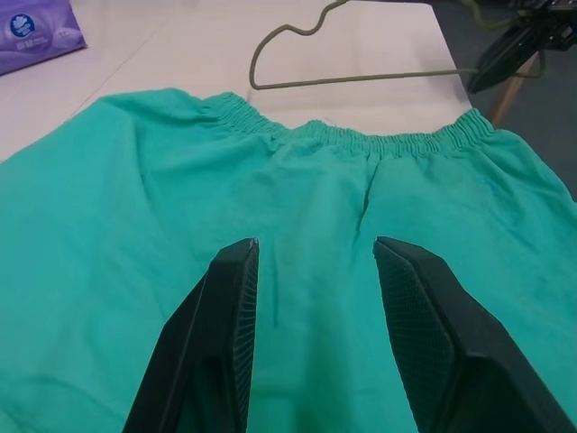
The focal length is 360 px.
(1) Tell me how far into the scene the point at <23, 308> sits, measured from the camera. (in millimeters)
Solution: 182 millimeters
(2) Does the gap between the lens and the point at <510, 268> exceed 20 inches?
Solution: No
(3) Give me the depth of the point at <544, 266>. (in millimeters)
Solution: 208 millimeters
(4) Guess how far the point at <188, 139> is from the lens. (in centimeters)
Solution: 26.8 centimeters
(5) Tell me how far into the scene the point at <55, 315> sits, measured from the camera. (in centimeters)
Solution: 17.8 centimeters
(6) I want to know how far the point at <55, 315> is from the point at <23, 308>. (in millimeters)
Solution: 20 millimeters
